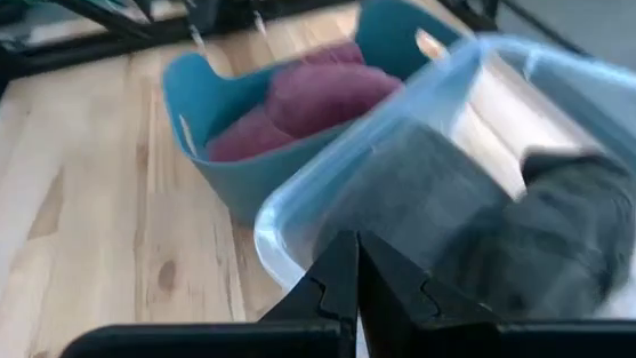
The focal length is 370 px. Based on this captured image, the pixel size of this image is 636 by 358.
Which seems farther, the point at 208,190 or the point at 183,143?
the point at 208,190

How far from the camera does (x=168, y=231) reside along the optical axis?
37.6 cm

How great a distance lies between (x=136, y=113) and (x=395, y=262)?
516mm

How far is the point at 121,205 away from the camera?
0.405 m

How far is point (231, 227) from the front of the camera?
0.373 metres

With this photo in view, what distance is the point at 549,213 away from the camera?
0.665 feet

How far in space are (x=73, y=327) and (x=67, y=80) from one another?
1.402 feet

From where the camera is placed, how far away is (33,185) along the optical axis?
43.8 centimetres

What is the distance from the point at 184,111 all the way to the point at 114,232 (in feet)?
0.487

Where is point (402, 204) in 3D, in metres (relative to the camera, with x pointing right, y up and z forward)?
(0.051, -0.015, 0.220)

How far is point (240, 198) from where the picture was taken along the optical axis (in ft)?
1.007

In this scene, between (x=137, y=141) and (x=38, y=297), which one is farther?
(x=137, y=141)

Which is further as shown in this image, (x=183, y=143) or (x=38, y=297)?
(x=38, y=297)

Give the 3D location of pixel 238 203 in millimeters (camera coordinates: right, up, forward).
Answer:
(-68, -21, 318)

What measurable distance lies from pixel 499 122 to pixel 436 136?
0.204 metres

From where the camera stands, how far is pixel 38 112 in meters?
0.534

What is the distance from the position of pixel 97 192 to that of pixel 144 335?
452mm

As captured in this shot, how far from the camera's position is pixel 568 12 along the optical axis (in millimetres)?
2415

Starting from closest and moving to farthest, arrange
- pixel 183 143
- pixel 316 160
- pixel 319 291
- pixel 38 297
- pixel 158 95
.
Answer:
pixel 319 291 < pixel 316 160 < pixel 183 143 < pixel 38 297 < pixel 158 95

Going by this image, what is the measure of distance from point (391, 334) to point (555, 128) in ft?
1.402

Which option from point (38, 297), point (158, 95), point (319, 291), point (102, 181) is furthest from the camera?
point (158, 95)

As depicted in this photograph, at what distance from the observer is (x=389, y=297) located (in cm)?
7.0

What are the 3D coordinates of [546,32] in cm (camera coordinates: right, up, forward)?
(144.6, 92.6, 229.9)
